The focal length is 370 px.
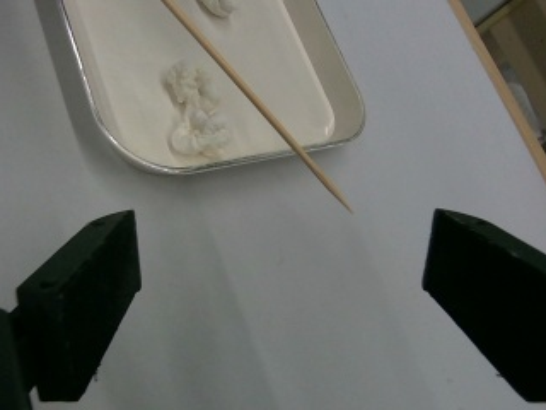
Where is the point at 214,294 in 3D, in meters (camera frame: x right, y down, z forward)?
(-0.024, 0.037, 0.150)

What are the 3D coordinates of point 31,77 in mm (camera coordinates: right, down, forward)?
(-96, -51, 140)

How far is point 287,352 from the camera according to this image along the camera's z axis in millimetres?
159

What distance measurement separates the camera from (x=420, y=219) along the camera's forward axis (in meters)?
0.241

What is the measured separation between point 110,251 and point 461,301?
7.8 centimetres

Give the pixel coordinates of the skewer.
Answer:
(263,106)

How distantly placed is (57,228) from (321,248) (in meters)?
0.120

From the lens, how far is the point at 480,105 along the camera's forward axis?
1.129ft

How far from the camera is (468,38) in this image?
1.271 ft

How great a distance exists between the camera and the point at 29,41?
145 mm

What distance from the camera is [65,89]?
146 mm

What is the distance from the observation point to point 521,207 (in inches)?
12.50

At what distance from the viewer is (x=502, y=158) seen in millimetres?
332

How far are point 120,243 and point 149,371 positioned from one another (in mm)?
70

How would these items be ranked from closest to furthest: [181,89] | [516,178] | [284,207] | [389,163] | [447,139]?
1. [181,89]
2. [284,207]
3. [389,163]
4. [447,139]
5. [516,178]

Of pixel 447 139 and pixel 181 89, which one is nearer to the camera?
pixel 181 89

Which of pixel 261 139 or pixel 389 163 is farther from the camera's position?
pixel 389 163

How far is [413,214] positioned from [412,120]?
0.254 ft
